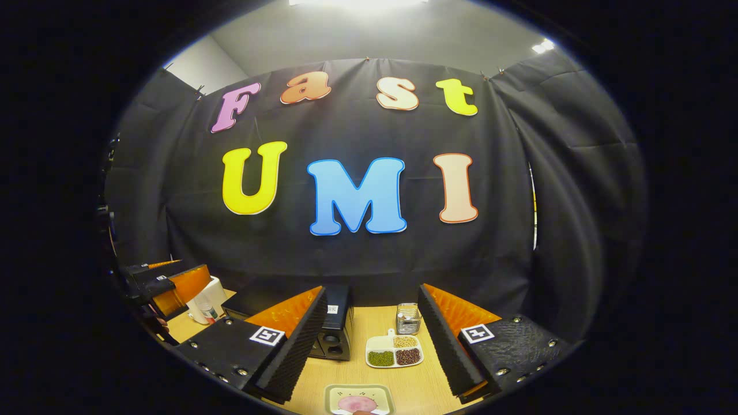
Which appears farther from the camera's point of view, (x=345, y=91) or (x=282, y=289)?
(x=345, y=91)

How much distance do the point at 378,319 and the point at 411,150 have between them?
0.72 metres

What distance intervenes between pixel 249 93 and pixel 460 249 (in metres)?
1.31

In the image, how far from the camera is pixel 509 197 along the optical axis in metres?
0.64

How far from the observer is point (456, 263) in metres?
0.66

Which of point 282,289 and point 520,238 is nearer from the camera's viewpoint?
point 282,289

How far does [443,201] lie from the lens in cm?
65.9

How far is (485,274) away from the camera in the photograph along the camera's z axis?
0.65 meters

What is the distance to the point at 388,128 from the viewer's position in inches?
25.86

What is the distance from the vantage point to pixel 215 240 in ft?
1.90

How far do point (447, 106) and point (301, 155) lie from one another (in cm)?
69.4

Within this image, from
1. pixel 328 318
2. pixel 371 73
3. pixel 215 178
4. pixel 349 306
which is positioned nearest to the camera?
pixel 328 318

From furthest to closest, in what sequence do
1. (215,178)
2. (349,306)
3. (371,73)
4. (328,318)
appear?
1. (371,73)
2. (215,178)
3. (349,306)
4. (328,318)

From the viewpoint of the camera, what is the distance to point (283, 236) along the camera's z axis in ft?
2.08

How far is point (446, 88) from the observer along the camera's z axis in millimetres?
677

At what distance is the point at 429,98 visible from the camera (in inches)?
26.48

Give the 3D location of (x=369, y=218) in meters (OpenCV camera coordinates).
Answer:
(-0.001, 0.025, 0.648)

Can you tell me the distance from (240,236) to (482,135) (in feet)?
3.84

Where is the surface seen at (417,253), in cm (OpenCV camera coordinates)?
(17.7, 17.5, 65.4)

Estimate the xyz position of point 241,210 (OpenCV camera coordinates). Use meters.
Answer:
(-0.518, -0.008, 0.615)

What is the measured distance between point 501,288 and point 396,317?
548mm

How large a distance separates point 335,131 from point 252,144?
37.3cm

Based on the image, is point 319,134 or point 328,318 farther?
point 319,134
